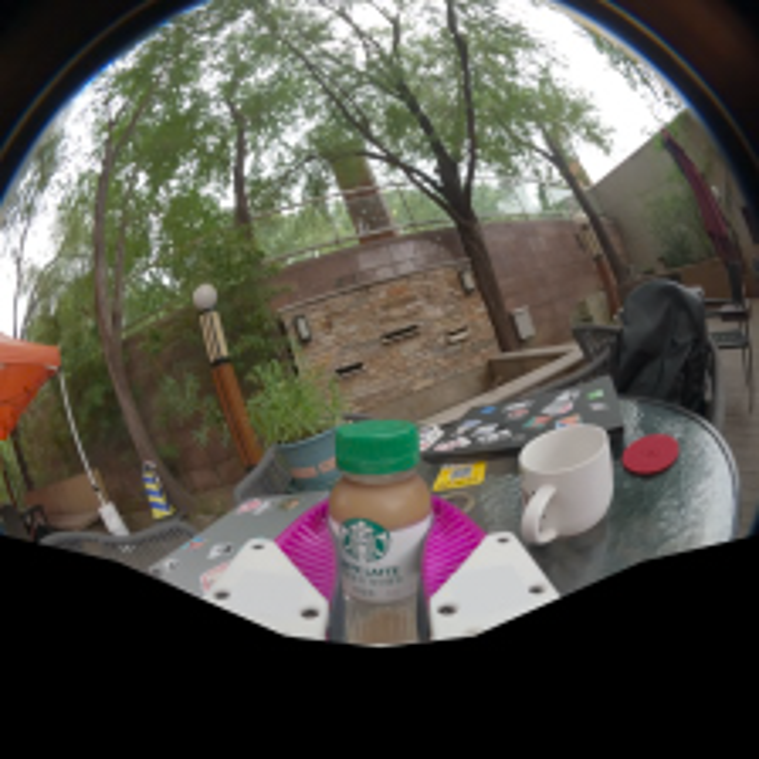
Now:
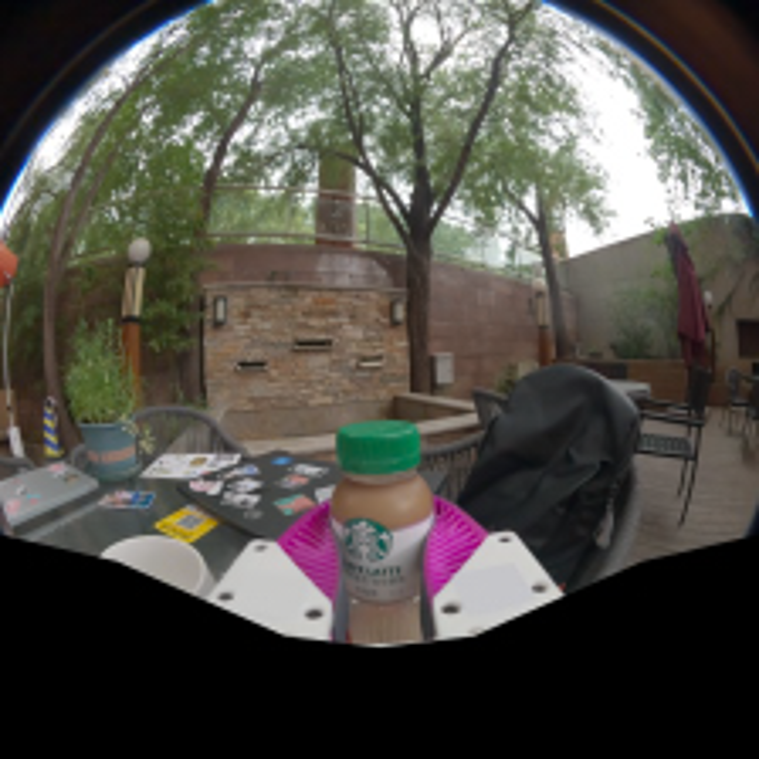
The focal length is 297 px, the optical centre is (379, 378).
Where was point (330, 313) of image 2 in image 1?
[406, 300]
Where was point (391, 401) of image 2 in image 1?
[486, 366]
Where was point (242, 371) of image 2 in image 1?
[341, 377]
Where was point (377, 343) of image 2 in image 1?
[458, 316]
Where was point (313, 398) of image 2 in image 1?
[415, 383]
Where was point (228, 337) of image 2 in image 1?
[318, 350]
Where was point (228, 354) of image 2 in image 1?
[323, 365]
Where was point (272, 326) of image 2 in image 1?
[357, 328]
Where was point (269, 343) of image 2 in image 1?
[359, 345]
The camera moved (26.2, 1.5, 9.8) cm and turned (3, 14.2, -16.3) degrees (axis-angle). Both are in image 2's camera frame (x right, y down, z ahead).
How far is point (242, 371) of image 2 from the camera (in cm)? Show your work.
In image 1: (341, 377)
Lens distortion: too large to triangulate
Depth ≈ 284.9 cm
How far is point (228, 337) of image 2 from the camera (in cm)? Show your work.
In image 1: (318, 350)
Lens distortion: too large to triangulate
Depth ≈ 275.3 cm
